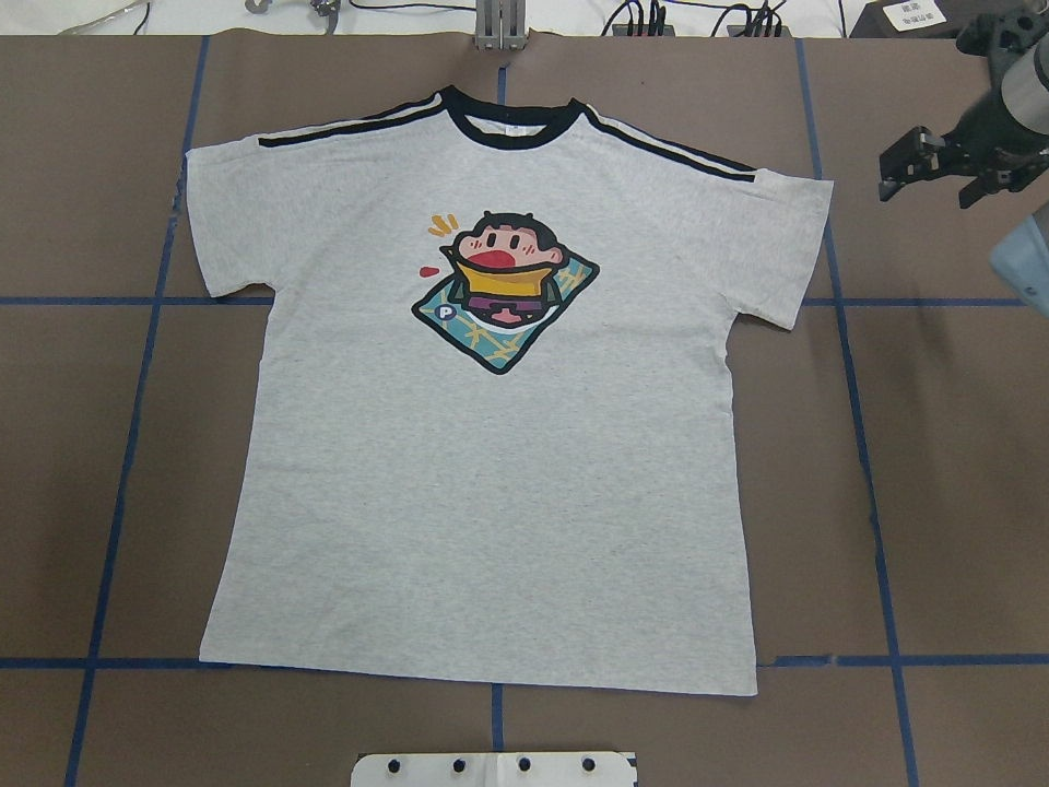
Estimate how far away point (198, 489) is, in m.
0.818
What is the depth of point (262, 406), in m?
0.849
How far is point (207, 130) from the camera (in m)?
0.977
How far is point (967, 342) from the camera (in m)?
0.891
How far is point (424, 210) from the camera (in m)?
0.939
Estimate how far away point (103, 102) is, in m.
0.991
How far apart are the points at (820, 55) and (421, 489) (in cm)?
78.7
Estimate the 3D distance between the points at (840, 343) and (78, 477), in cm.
86.1
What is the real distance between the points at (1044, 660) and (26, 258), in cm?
119.7
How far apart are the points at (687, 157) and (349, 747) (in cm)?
77.9
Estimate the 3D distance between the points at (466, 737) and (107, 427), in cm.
50.5
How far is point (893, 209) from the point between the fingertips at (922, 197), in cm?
12.3
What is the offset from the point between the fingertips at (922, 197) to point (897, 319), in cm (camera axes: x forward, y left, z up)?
6.7, -0.6, -12.6
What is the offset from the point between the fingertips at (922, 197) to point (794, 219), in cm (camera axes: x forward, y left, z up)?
11.5, 9.7, 0.2
